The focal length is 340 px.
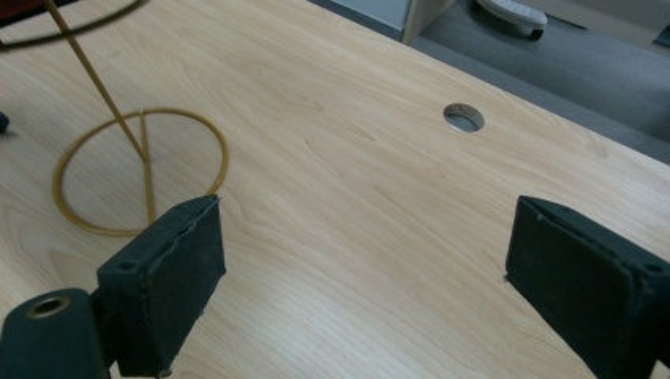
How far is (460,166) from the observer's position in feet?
1.193

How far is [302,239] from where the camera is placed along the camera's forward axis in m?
0.301

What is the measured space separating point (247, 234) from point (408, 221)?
0.481 ft

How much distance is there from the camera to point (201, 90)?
402 mm

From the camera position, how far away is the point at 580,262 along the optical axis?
0.070 meters

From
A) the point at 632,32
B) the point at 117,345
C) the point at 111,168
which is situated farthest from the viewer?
the point at 632,32

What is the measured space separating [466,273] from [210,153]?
0.882 feet

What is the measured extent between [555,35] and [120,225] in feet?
6.912

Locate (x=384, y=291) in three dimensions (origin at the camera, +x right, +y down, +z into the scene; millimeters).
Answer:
(42, 83, 280)

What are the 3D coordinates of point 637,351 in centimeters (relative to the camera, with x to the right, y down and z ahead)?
(5.5, 2.9, 6.1)

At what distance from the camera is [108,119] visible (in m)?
0.367

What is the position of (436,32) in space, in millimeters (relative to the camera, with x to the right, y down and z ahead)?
(503, -770, 1661)

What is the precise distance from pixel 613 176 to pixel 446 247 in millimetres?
227

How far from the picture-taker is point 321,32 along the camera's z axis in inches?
19.49

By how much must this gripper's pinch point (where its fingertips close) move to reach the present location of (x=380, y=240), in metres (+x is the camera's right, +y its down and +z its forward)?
(0.032, 0.037, 0.194)

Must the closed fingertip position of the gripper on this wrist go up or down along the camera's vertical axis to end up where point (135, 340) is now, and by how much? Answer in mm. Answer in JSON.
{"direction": "down", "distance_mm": 19}

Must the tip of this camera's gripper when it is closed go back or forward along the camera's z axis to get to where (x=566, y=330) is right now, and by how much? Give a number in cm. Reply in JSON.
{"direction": "back", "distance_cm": 3.8}

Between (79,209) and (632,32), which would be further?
(632,32)

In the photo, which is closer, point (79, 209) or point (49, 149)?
point (79, 209)

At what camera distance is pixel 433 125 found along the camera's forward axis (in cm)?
39.7

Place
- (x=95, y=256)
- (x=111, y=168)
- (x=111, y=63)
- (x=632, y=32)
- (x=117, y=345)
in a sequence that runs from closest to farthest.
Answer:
(x=117, y=345)
(x=95, y=256)
(x=111, y=168)
(x=111, y=63)
(x=632, y=32)

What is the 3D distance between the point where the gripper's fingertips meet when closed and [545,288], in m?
0.054

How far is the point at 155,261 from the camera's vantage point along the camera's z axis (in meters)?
0.065

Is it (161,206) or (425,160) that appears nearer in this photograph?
(161,206)

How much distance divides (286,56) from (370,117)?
15.2 centimetres

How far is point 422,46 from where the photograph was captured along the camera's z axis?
62.27 inches

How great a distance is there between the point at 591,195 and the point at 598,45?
186.3cm
